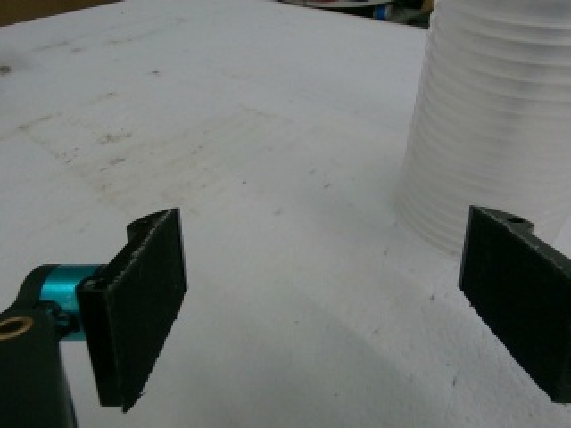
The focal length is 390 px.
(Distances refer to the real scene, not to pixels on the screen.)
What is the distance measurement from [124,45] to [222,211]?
30.5cm

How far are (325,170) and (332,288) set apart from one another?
82 millimetres

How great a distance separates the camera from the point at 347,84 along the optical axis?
1.006 ft

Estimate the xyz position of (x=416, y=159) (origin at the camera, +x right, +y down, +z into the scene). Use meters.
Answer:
(0.056, -0.023, 0.167)

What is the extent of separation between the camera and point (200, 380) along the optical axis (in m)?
0.130

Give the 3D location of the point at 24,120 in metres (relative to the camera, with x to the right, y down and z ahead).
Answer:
(-0.190, -0.068, 0.278)

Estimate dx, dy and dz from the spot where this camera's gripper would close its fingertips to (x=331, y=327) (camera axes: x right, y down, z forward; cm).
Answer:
(0.9, 3.6, 3.2)

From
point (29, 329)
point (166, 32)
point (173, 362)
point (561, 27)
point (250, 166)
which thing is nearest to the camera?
point (29, 329)

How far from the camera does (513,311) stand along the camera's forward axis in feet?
0.270

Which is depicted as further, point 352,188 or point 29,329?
point 352,188

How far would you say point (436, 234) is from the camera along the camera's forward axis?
169 mm

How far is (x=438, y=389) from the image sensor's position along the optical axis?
0.125 metres

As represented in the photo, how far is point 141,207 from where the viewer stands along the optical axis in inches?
7.79

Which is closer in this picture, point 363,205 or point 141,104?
point 363,205

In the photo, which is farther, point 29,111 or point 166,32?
point 166,32

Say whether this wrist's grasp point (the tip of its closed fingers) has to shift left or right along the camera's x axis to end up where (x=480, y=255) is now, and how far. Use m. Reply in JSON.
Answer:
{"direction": "right", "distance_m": 0.039}

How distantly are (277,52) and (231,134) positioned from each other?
15.6 cm

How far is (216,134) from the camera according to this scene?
9.96 inches

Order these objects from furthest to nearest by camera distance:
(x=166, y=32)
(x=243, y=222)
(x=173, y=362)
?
(x=166, y=32) > (x=243, y=222) > (x=173, y=362)

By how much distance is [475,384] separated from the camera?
12.5 centimetres

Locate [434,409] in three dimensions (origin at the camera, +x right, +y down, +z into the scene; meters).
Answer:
(0.047, 0.061, 0.121)

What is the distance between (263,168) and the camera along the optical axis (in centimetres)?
22.1

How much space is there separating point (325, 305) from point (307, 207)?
0.059 meters

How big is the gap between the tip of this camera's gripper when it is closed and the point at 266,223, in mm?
76

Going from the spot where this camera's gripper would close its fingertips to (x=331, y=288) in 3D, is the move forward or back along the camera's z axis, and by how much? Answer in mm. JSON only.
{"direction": "forward", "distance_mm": 45}

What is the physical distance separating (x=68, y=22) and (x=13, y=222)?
40.1 cm

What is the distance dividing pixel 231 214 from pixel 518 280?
135 millimetres
